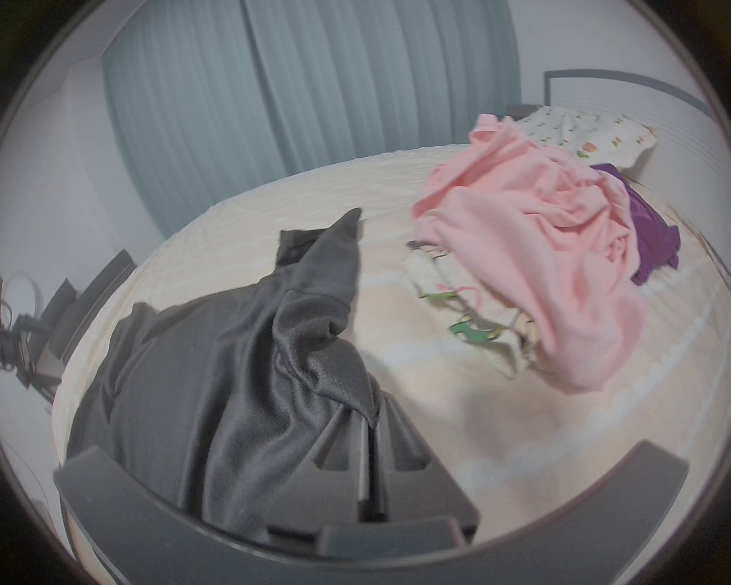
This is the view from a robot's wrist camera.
Q1. Checking: how far is the spot at (441, 323) from my camera right now in centimeters? Tell me briefly.
A1. Estimated at 13.0 cm.

Q2. From the camera, how far is the spot at (202, 330) in centimeters? Answer in a sentence.
A2. The depth is 16.5 cm.

Q3. Looking at this photo, what's the depth of the spot at (485, 429) in centimeters? Tell me briefly.
A3. Close to 7.9 cm.

